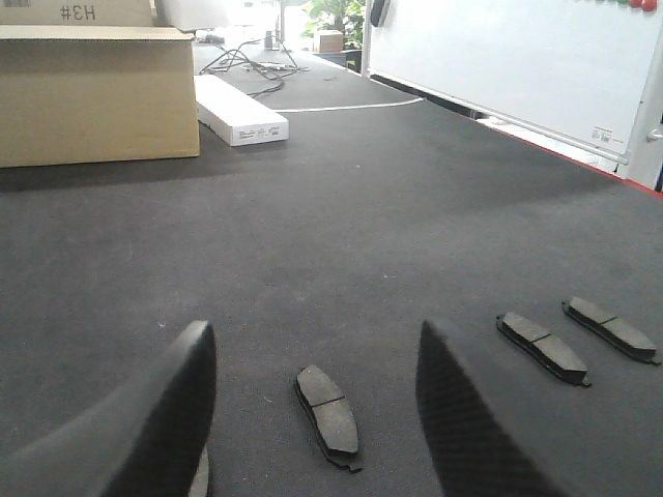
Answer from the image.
**Does the spot at pixel (330,104) lie farther from the camera than the spot at pixel (195,104)? (Y/N)**
Y.

**How far into the scene is the spot at pixel (342,286), counting from the camera (millimetres)? Use a full sentence.**
Along the camera's viewing axis, the spot at pixel (342,286) is 628 millimeters out.

**Determine whether the spot at pixel (615,45) is positioned farther from the camera than the spot at pixel (173,236). (Y/N)**
Y.

**how much behind the spot at pixel (466,460) is the spot at pixel (167,167)
In millimetres, please. Use a full sentence.**
Relative to the spot at pixel (466,460), the spot at pixel (167,167) is further back by 895 millimeters.

**How far apart, point to point, are the spot at pixel (195,104) and the spot at pixel (167,167) (millimetres)? Use a full sentence.**
As the crow flies, the spot at pixel (195,104) to the spot at pixel (167,167) is 134 millimeters.

